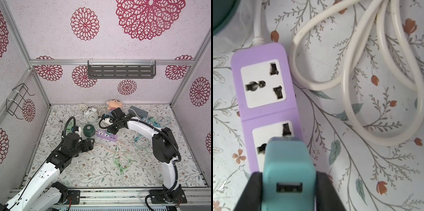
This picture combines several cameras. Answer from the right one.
estimated 3D distance, the teal adapter near (286, 161) to the spot at pixel (380, 89) = 14 cm
proximity winner the strip near (261, 54) vs the teal adapter near (286, 161) = The teal adapter
closer to viewer the spot at pixel (241, 19) vs the spot at pixel (327, 101) = The spot at pixel (241, 19)
estimated depth of the spot at pixel (295, 161) = 9 cm
